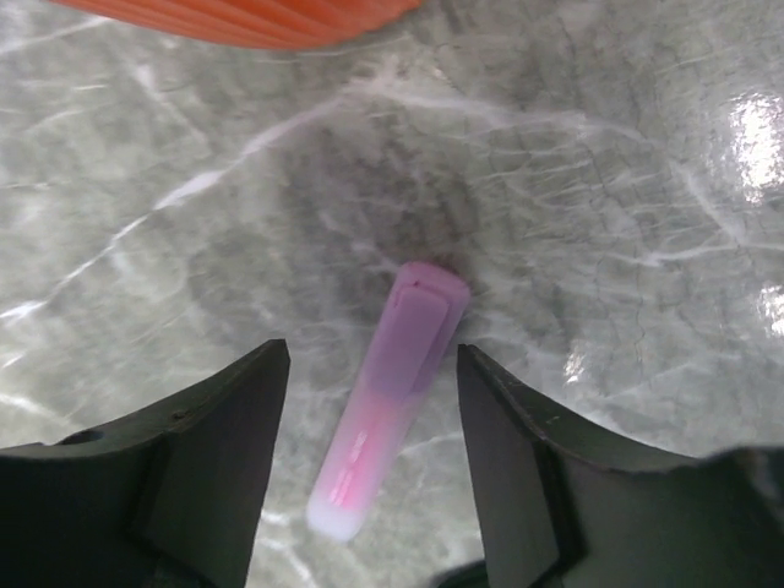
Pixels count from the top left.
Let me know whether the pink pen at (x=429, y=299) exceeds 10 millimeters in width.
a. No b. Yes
b

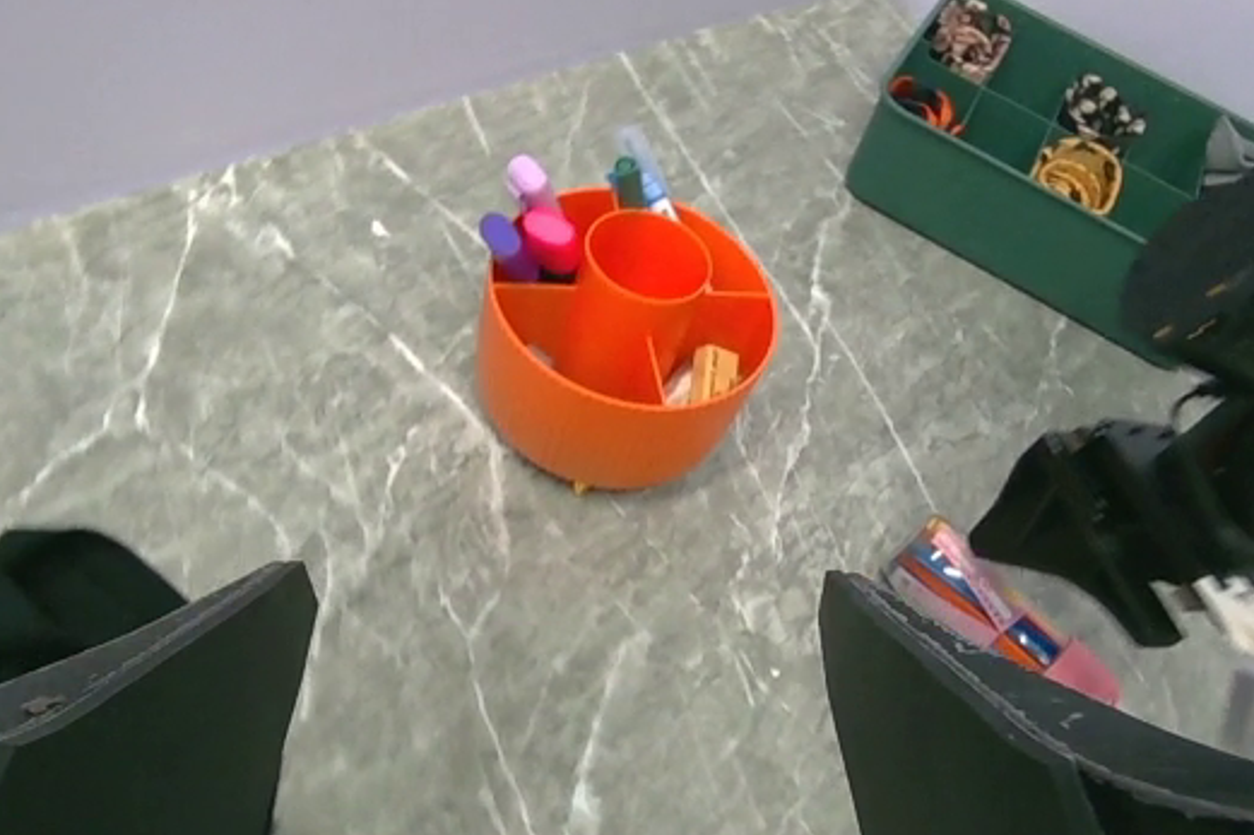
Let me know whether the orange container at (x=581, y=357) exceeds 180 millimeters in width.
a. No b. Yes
a

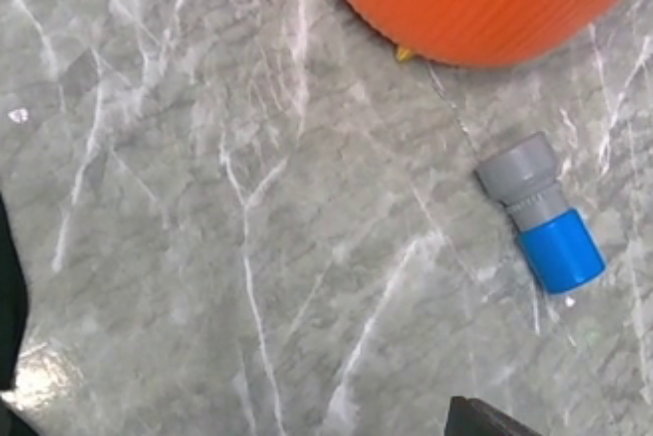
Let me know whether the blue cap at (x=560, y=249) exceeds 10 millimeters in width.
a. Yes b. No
a

